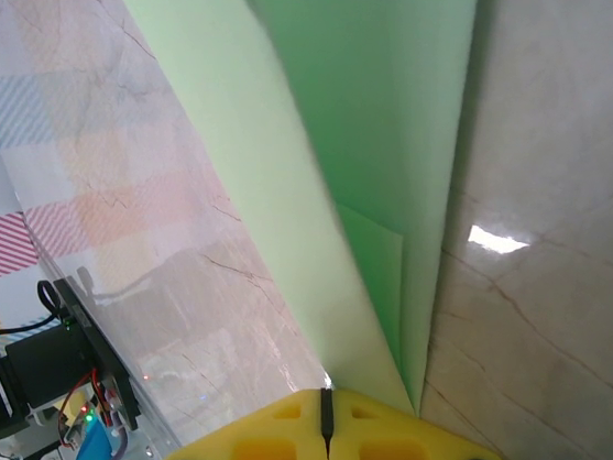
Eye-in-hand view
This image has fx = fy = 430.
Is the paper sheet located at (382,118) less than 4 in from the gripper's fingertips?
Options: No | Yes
Yes
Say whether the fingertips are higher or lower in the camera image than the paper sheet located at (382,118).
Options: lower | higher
lower
